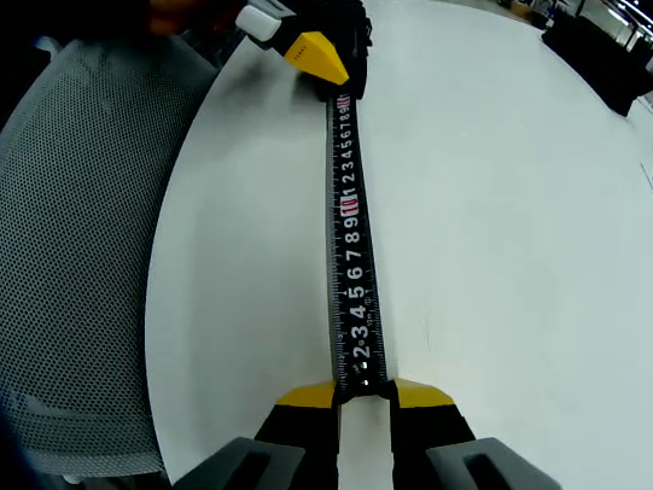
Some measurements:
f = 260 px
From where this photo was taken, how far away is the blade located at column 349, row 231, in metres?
0.139 metres.
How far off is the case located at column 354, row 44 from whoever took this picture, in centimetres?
14.7 centimetres.
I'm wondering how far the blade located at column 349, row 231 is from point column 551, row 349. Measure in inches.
5.9 inches.
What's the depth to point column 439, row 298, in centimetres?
13.0 centimetres.
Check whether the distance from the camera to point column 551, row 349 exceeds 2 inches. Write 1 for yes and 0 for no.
1
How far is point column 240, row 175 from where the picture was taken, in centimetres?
18.2 centimetres.
